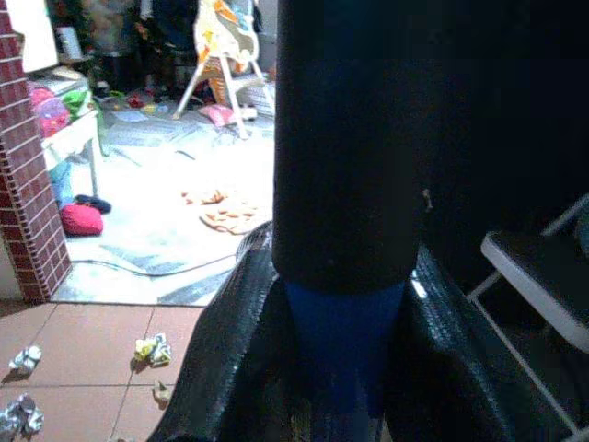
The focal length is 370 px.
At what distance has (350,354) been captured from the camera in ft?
0.204

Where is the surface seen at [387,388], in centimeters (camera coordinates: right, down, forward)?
(1.7, 3.1, 6.8)

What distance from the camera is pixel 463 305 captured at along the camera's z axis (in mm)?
61

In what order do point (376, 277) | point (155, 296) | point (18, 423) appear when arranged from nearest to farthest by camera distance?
point (376, 277)
point (18, 423)
point (155, 296)

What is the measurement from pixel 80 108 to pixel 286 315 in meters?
1.582

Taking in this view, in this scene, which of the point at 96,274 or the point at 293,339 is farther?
the point at 96,274

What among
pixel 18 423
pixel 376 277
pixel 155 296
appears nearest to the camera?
pixel 376 277

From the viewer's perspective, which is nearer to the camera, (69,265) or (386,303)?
(386,303)

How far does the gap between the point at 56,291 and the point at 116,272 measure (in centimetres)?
17.8

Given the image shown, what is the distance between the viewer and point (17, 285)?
108.6cm

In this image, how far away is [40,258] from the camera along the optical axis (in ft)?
3.503

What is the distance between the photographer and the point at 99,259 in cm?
131.4

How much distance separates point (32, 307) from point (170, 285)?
0.388 metres

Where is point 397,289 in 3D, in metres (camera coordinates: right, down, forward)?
(0.016, 0.012, 0.060)

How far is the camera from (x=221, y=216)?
5.226 feet

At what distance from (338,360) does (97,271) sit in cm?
138.6

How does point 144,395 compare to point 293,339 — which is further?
point 144,395

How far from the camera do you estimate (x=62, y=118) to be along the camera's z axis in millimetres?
1259

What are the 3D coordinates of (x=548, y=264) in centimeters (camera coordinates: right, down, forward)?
(55.5, 10.9, 82.4)

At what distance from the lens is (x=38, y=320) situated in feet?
3.481

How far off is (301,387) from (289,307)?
0.017 metres

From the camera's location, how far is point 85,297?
1151mm

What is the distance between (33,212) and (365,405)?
3.946 feet
